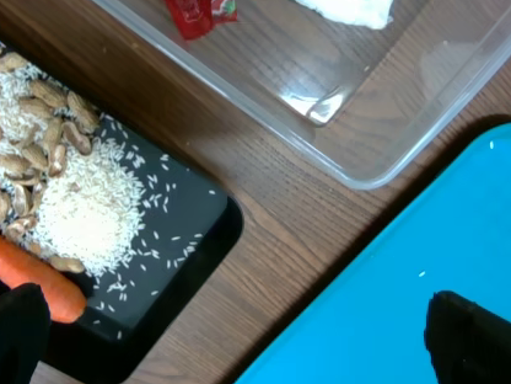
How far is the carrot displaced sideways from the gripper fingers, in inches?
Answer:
left: 6.5 inches
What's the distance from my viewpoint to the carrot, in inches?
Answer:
11.5 inches
